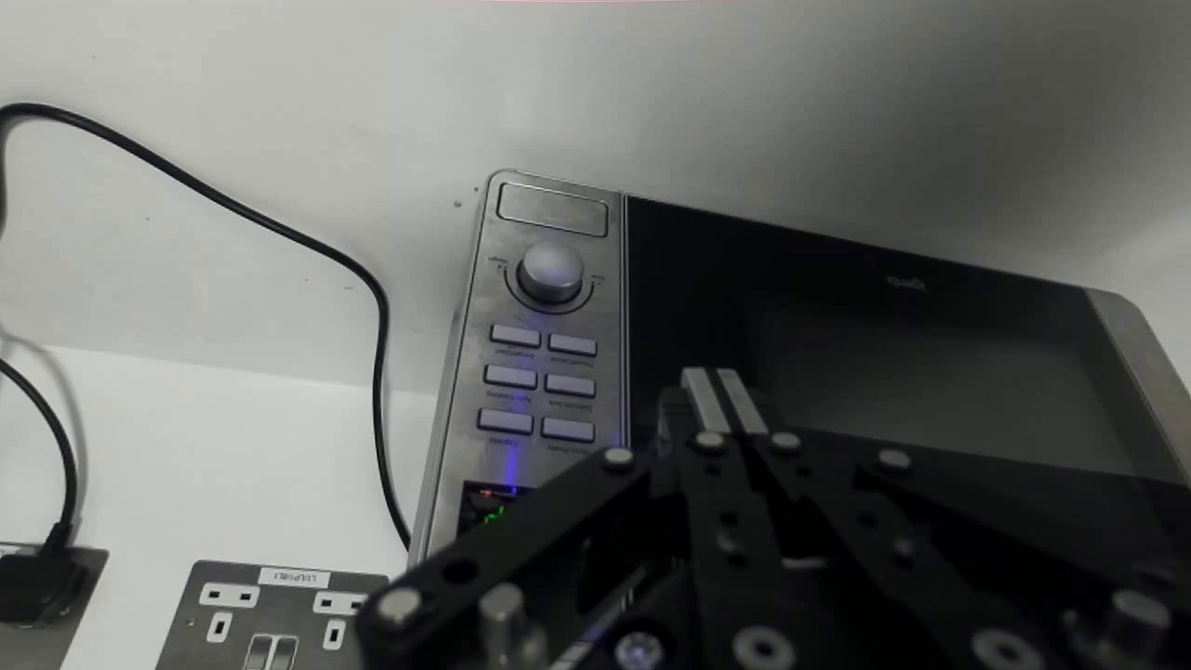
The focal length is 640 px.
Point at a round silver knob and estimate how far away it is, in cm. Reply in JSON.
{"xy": [552, 273], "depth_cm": 30.5}
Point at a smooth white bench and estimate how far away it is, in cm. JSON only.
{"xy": [187, 271], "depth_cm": 45.6}
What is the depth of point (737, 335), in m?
0.33
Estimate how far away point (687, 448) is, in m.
0.12
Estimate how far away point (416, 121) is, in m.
0.35
